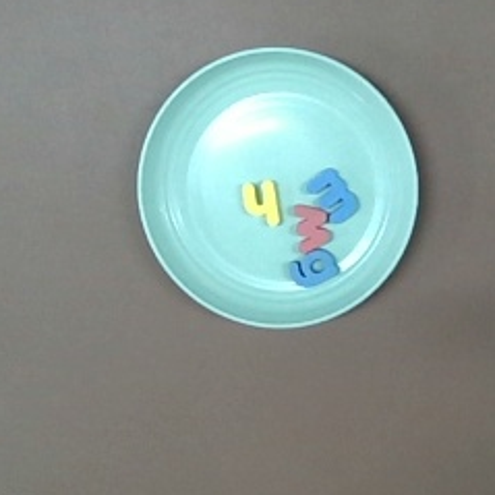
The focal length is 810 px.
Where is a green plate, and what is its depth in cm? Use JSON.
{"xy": [218, 158], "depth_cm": 58.7}
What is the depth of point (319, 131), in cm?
57.9
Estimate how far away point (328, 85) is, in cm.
56.7
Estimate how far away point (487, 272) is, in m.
0.595
